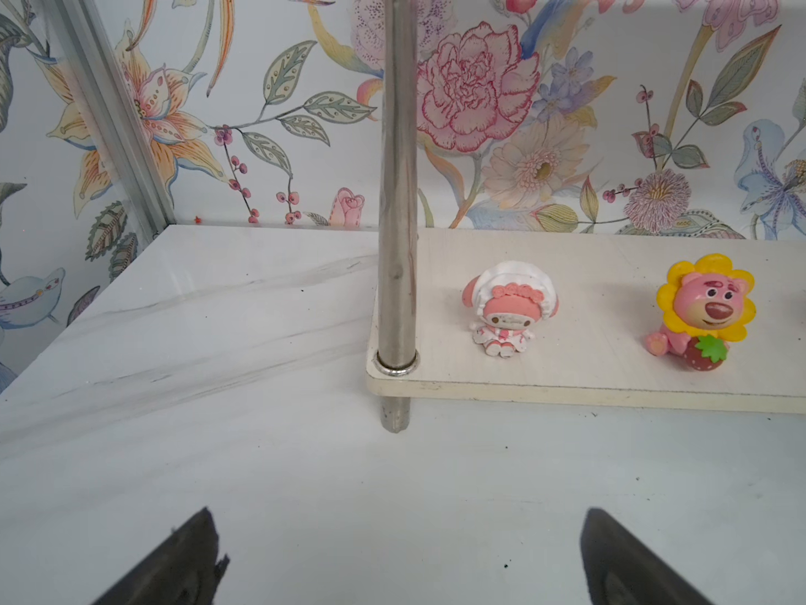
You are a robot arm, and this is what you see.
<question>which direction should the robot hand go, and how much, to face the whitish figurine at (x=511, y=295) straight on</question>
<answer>To point right at the whitish figurine at (x=511, y=295), I need to shift 66 millimeters to the right and 1 millimeter up.</answer>
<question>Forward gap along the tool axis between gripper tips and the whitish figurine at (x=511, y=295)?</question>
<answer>For the fingertips to be even with the whitish figurine at (x=511, y=295), the arm must advance 144 millimeters.</answer>
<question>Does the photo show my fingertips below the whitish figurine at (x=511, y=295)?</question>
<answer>Yes.</answer>
